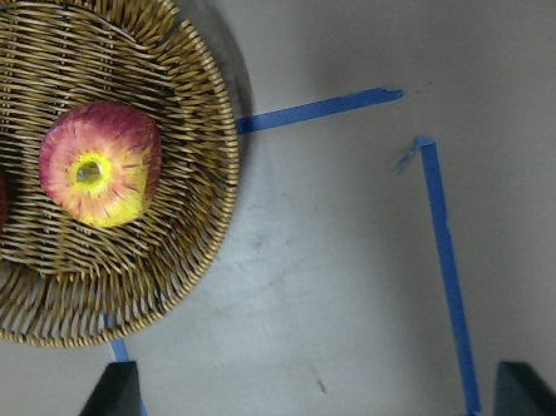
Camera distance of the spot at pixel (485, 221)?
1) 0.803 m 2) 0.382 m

2)

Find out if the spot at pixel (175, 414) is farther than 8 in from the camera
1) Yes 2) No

1)

